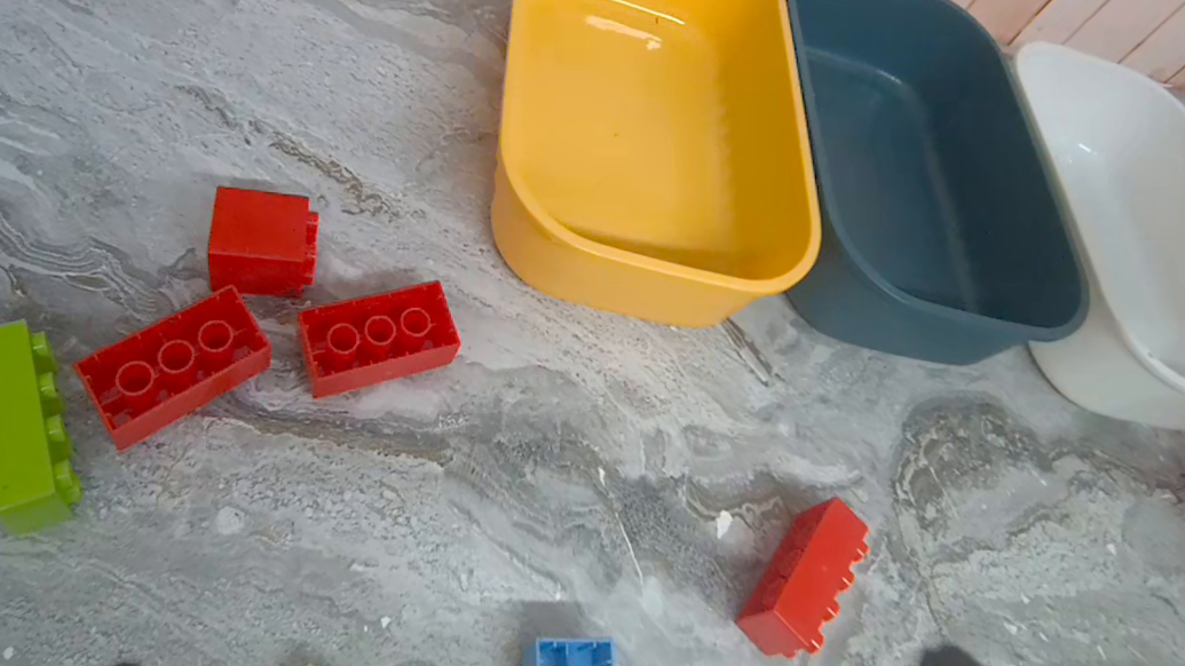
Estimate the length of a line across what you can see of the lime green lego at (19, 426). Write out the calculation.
Physical span ~ 6.9 cm
Edges: (0, 326), (39, 528)
Span in the image = sqrt((39 - 0)**2 + (528 - 326)**2) = 206 px
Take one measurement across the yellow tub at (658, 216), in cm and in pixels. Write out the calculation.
Physical span ~ 16.6 cm
Edges: (503, 92), (804, 122)
Span in the image = sqrt((804 - 503)**2 + (122 - 92)**2) = 302 px
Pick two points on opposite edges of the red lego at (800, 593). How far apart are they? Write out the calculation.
Physical span ~ 6.9 cm
Edges: (767, 652), (849, 509)
Span in the image = sqrt((849 - 767)**2 + (652 - 509)**2) = 165 px
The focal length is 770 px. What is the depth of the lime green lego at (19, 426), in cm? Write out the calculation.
Depth = focal length * physical span / span in the image = 770 * 6.9 / 206 = 25.8 cm
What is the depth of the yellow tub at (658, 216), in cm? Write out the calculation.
Depth = focal length * physical span / span in the image = 770 * 16.6 / 302 = 42.3 cm
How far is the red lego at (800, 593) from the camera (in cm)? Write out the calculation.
Depth = focal length * physical span / span in the image = 770 * 6.9 / 165 = 32.2 cm
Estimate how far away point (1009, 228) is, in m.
0.462
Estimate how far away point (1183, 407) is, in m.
0.417
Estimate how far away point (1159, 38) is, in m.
0.678
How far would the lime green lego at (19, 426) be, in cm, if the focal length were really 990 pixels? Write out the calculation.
Depth = focal length * physical span / span in the image = 990 * 6.9 / 206 = 33.2 cm
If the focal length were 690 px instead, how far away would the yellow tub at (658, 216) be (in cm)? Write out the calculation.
Depth = focal length * physical span / span in the image = 690 * 16.6 / 302 = 37.9 cm
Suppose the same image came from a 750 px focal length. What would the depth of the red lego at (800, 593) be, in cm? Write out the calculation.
Depth = focal length * physical span / span in the image = 750 * 6.9 / 165 = 31.4 cm
